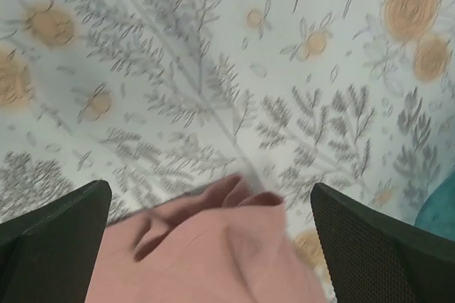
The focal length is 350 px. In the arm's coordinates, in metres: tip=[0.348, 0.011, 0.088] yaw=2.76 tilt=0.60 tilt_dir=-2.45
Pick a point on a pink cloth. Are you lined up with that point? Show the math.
Pink cloth: at (201, 277)
Going straight down, the gripper lands at: (175, 142)
Gap right in the image ≈ 0.016 m
Gap up in the image ≈ -0.108 m
Image right, in the arm's axes = (cos(yaw), sin(yaw)) = (cos(2.76), sin(2.76)) = (-0.928, 0.372)
Image up, in the arm's axes = (-sin(yaw), cos(yaw)) = (-0.372, -0.928)
Move = gap right × image right + gap up × image up = 0.016 × (-0.928, 0.372) + (-0.108) × (-0.372, -0.928) = (0.025, 0.106) m
Goal = tip + move = (0.348, 0.011) + (0.025, 0.106) = (0.373, 0.117) m
Distance to move = √(0.025² + 0.106²) = 0.109 m
Lined up (within 0.02 m)? 0.109 ≥ 0.02, so no
